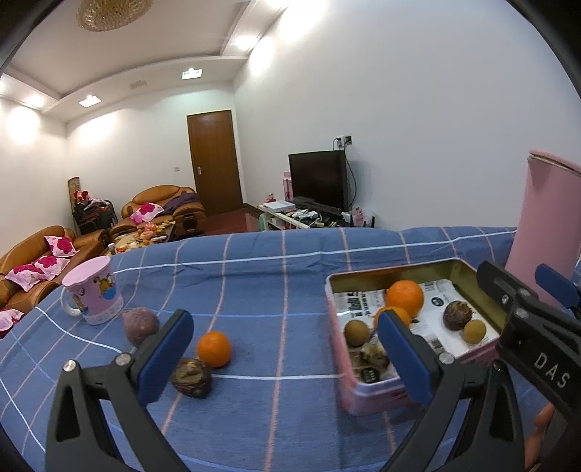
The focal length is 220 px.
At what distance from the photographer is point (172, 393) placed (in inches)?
6.21

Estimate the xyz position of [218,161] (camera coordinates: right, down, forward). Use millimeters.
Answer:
(-1269, -1678, 3951)

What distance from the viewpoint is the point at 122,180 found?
10.428ft

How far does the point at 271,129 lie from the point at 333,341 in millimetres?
2898

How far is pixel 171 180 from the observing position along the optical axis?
11.918 feet

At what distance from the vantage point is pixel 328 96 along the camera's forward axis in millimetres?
1503

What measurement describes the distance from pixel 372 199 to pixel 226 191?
3.36 m

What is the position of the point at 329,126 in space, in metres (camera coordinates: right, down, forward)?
(0.379, -1.012, 1.630)

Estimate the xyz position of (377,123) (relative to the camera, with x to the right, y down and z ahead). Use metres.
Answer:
(0.607, -0.814, 1.195)

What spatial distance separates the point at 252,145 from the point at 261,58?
147.8 cm

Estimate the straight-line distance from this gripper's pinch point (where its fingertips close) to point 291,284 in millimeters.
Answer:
169

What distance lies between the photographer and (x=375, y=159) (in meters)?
1.32

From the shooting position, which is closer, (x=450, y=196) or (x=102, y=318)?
(x=102, y=318)

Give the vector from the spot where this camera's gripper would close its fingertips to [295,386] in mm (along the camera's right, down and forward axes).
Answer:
(10, 86, 36)

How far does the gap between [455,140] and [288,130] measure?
1842mm

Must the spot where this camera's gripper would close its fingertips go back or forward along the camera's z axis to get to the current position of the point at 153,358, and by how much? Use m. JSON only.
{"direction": "back", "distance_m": 0.066}

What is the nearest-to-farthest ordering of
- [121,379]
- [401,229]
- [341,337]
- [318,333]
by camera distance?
[121,379]
[341,337]
[318,333]
[401,229]

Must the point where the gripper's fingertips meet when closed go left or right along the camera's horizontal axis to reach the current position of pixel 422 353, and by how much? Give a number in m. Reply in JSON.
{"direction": "right", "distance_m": 0.054}

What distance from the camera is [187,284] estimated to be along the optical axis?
1.054 feet

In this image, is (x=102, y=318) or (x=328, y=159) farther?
(x=328, y=159)

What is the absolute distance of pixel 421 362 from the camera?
0.207ft

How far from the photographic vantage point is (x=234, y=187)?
4.25 m

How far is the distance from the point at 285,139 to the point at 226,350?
2529 millimetres

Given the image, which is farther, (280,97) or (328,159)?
(280,97)

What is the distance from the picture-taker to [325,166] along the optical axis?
5.213 feet

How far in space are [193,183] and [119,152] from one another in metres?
1.67

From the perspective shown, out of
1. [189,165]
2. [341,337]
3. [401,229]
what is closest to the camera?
[341,337]
